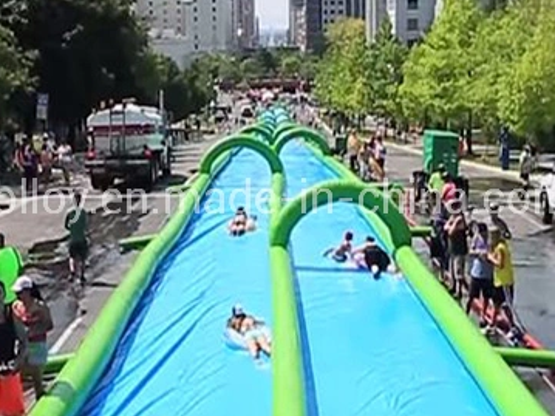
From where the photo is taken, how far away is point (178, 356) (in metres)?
12.1

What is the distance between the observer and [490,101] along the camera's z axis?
46.8 meters

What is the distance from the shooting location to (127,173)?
38521 mm

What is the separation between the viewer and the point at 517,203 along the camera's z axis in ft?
112

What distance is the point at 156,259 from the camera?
57.8 ft

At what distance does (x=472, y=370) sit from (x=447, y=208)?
9.64 metres

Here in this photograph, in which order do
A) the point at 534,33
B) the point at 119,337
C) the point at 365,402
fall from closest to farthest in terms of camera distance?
the point at 365,402
the point at 119,337
the point at 534,33

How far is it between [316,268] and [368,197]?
1409mm

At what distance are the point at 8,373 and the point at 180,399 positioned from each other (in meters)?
1.57

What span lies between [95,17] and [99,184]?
18.7m

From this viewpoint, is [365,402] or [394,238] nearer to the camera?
[365,402]

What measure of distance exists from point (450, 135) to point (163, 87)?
4312cm

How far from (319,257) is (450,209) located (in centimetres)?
342

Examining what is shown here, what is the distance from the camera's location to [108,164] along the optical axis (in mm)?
38451

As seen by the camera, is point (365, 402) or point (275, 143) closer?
point (365, 402)

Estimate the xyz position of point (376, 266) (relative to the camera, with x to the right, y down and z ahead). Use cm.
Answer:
(145, 86, 1685)

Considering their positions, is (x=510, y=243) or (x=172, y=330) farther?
(x=510, y=243)

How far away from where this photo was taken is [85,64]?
54987mm

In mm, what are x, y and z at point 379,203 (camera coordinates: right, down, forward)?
(1506, -69, 17010)

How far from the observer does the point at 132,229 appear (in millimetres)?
28035

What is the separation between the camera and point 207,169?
30.1 metres

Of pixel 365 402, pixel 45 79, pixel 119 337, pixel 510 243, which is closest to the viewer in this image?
pixel 365 402

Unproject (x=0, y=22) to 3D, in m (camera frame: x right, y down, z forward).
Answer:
(-12.12, -8.13, 50.30)
